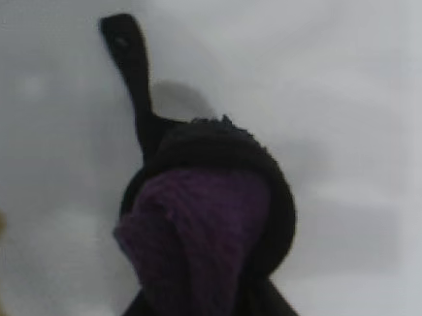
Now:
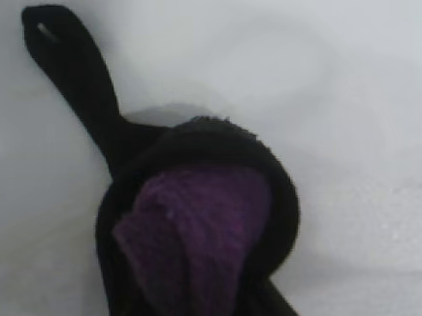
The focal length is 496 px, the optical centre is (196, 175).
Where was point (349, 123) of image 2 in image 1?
[284, 22]
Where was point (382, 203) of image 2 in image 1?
[312, 87]
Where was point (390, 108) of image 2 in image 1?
[317, 6]
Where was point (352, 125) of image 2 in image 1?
[287, 23]
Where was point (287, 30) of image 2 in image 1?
out of view
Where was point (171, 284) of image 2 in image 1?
on the gripper
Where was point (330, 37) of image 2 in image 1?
out of view
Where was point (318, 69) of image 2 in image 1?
out of view
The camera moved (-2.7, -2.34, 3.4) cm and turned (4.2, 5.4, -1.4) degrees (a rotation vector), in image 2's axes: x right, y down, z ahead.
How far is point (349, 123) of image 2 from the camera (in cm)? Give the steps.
In image 1: (284, 22)
Lens distortion: small
Without the rotation = (284, 22) rotated by (-4.2, -5.4, 1.4) degrees = (238, 64)
Parallax in x = 238 - 349 = -111 px
Pixels from centre = 238 - 196 = 42 px
Depth = (focal length * move right - pixels from centre * move ahead) / parallax = (496 * (-2.7) - 42 * 3.4) / (-111) = (-1339.2 - 142.8) / (-111) = -1482 / (-111) = 13.4 cm
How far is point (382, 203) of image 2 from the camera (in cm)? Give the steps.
In image 1: (312, 87)
Lens distortion: small
Without the rotation = (312, 87) rotated by (-4.2, -5.4, 1.4) degrees = (264, 128)
Parallax in x = 264 - 382 = -118 px
Pixels from centre = 264 - 196 = 68 px
Depth = (focal length * move right - pixels from centre * move ahead) / parallax = (496 * (-2.7) - 68 * 3.4) / (-118) = (-1339.2 - 231.2) / (-118) = -1570.4 / (-118) = 13.3 cm
